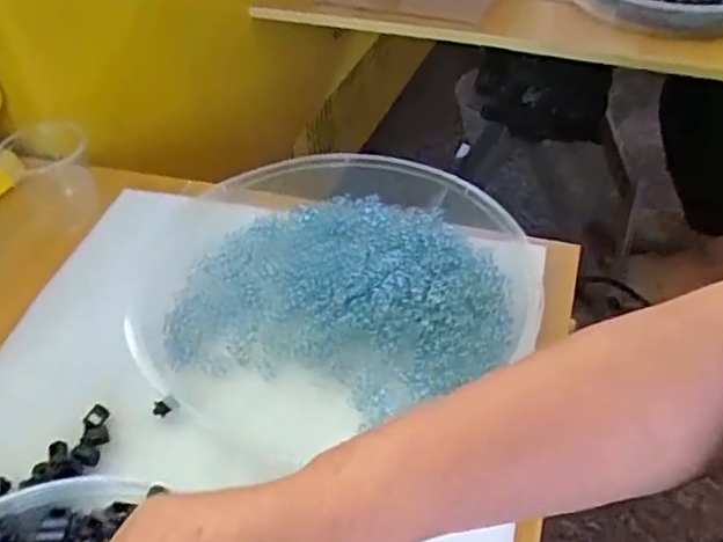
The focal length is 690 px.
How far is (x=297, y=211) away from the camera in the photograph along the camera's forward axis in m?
0.505

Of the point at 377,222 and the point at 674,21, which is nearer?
the point at 377,222

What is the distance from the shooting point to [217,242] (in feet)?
1.608

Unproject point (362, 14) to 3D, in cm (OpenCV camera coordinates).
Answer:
(0.1, -33.4, 89.7)

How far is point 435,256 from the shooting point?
45.5 centimetres

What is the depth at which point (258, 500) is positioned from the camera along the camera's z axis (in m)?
0.236

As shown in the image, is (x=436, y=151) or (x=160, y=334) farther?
(x=436, y=151)

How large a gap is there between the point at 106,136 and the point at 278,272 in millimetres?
1009

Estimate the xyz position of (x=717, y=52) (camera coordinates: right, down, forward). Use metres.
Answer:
(0.424, -0.260, 0.837)

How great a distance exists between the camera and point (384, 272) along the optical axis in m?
0.444

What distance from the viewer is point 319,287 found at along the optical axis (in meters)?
0.439

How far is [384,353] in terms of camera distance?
0.406 metres

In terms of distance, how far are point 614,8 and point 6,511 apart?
0.854m

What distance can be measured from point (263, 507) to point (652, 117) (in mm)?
2619

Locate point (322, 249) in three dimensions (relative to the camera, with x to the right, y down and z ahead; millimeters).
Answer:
(-26, -15, 466)

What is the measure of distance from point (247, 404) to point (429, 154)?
1.433 metres

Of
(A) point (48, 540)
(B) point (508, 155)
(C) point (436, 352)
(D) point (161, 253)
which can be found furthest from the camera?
(B) point (508, 155)

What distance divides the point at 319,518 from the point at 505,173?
1524mm

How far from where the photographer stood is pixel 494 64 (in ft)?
2.866

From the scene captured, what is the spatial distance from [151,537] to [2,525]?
0.120m

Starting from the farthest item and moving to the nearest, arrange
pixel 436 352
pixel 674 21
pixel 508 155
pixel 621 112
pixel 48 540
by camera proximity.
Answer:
1. pixel 621 112
2. pixel 508 155
3. pixel 674 21
4. pixel 436 352
5. pixel 48 540

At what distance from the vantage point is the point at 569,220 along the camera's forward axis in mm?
1547

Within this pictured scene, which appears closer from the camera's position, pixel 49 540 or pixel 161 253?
pixel 49 540
